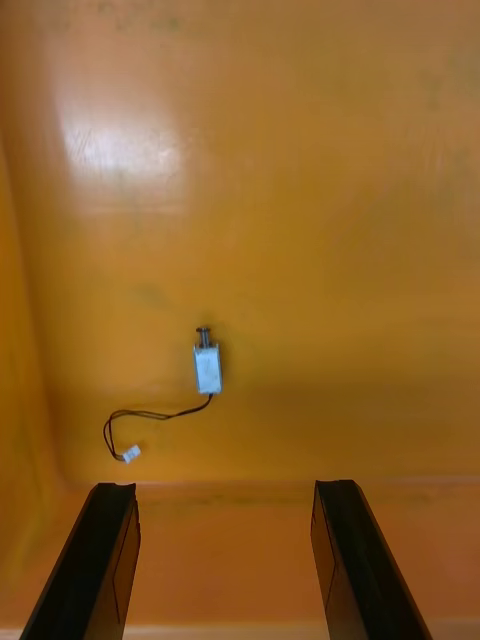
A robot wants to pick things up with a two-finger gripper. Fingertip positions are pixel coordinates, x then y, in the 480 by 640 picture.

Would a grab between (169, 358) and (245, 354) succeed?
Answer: Yes

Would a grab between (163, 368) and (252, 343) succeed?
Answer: Yes

